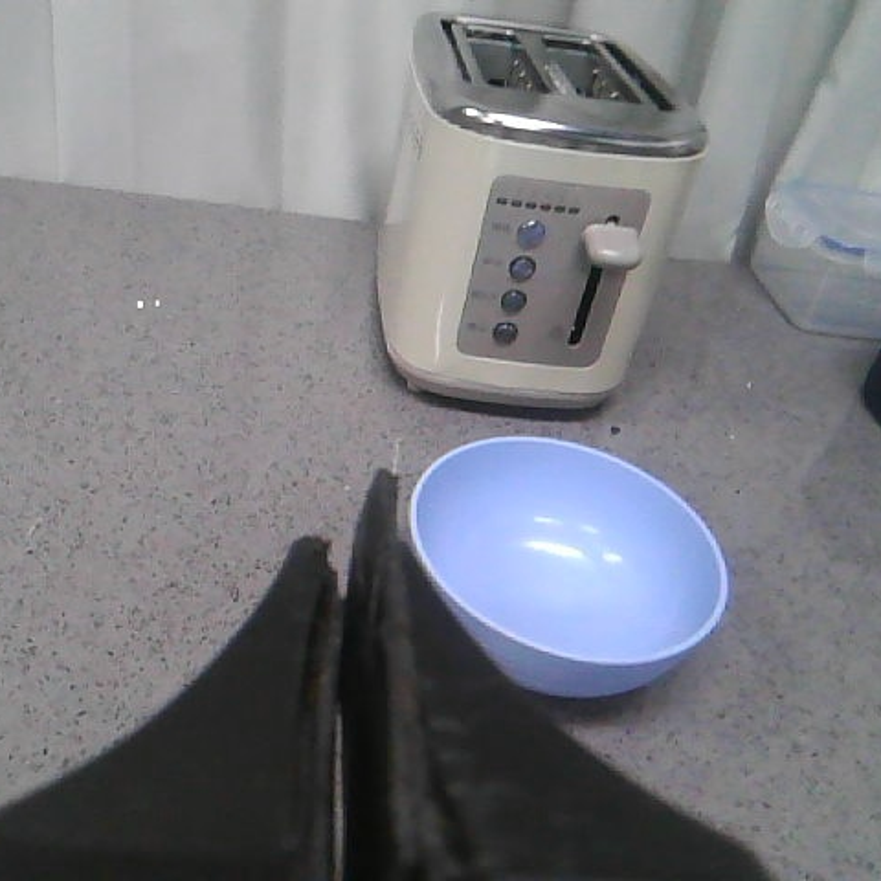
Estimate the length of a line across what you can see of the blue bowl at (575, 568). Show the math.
Real span ≈ 13.4 cm
Edge pixels: (469, 444), (667, 668)
Span in the image = √((667 - 469)² + (668 - 444)²) = 299 px
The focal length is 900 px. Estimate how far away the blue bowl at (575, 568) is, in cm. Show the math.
Depth = focal length × real span / span in the image = 900 × 13.4 / 299 = 40.3 cm
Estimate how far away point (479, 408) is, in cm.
55.0
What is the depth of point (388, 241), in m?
0.591
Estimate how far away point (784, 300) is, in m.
0.707
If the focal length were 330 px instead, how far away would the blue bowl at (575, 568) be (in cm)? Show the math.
Depth = focal length × real span / span in the image = 330 × 13.4 / 299 = 14.8 cm
